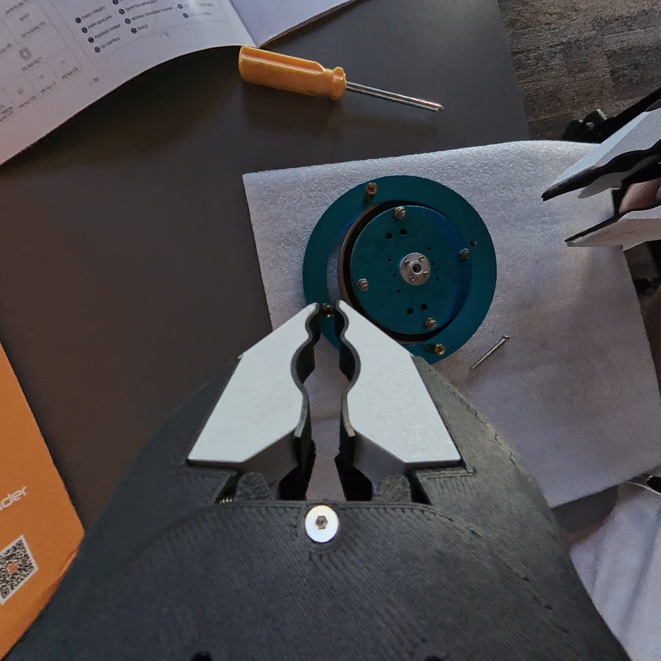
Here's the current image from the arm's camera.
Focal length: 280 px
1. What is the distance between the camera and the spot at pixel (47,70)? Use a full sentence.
The image puts the spot at pixel (47,70) at a depth of 161mm.
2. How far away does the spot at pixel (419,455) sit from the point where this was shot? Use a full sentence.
From the viewpoint of this photo, the spot at pixel (419,455) is 65mm away.
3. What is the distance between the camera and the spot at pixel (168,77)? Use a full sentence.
The depth at the spot at pixel (168,77) is 181mm.
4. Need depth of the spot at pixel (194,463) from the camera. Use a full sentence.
The spot at pixel (194,463) has a depth from the camera of 64mm.
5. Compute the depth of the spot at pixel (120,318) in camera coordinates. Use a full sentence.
The spot at pixel (120,318) is at a depth of 178mm.
